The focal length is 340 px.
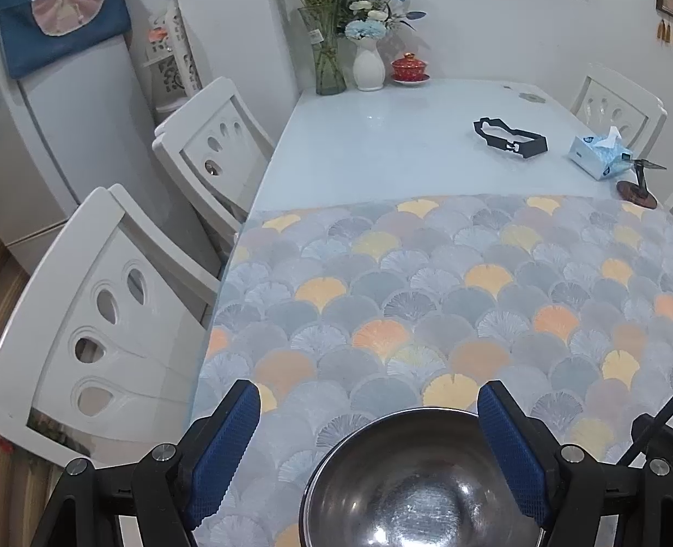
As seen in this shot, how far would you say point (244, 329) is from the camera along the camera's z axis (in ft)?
1.152

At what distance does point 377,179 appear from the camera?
526mm

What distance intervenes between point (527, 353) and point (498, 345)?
0.030 metres

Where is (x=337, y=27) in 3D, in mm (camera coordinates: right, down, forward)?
(-16, -687, 751)

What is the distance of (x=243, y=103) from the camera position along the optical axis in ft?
2.441

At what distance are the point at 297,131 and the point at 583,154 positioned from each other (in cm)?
61.1

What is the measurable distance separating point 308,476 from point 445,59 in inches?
43.08

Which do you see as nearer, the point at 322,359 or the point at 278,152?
the point at 322,359

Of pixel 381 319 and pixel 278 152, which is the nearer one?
pixel 381 319

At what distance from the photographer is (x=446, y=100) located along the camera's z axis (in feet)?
2.489

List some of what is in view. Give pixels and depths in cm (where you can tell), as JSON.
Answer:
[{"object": "black strap", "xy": [510, 135]}, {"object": "fan-patterned tablecloth", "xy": [478, 302], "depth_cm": 32.9}, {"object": "tissue box", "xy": [599, 155], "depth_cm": 44.5}, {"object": "steel bowl", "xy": [421, 512]}, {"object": "red lidded cup", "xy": [409, 66], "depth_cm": 80.3}, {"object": "small stand", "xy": [639, 187], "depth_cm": 40.0}]

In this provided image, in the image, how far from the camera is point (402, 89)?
0.849 meters

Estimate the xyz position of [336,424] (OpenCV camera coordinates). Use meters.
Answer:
(-0.002, 0.130, 0.270)

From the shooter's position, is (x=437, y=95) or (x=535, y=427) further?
(x=437, y=95)

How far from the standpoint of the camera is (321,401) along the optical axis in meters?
0.286

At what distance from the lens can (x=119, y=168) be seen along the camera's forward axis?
84.9 centimetres

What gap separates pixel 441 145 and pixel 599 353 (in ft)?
1.529

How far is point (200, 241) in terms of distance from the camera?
1.357 meters
